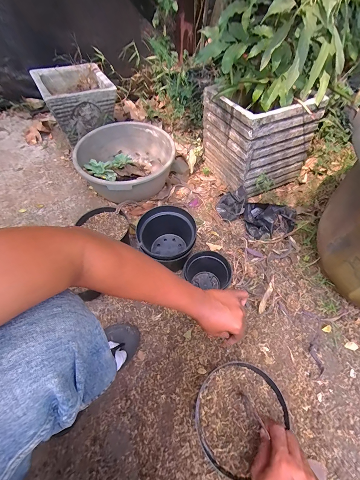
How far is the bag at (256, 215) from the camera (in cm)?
88.7
